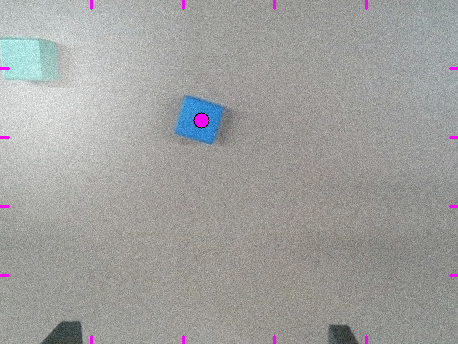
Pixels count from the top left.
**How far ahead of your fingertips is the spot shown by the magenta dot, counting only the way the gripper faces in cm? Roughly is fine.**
38

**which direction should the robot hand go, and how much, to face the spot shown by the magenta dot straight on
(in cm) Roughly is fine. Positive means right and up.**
-3, +9

